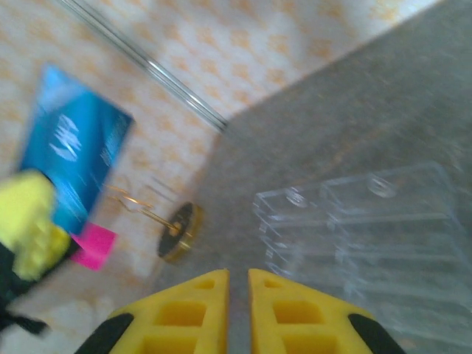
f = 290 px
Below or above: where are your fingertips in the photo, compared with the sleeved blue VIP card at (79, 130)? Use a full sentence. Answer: The fingertips appear below the sleeved blue VIP card at (79, 130) in the photo.
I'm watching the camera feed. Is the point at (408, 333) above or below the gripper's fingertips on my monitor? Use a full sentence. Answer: The point at (408, 333) appears below the gripper's fingertips in the picture.
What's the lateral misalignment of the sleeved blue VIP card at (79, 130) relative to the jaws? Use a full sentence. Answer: Measured left/right from the fingertips, the sleeved blue VIP card at (79, 130) sits 85 mm left.
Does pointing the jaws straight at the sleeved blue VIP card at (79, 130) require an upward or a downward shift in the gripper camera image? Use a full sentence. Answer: Aiming the end effector at the sleeved blue VIP card at (79, 130) requires, in the camera image, a move up.
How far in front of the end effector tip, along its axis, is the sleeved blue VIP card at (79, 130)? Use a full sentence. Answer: The approach depth from the fingertips to the sleeved blue VIP card at (79, 130) is about 77 mm.
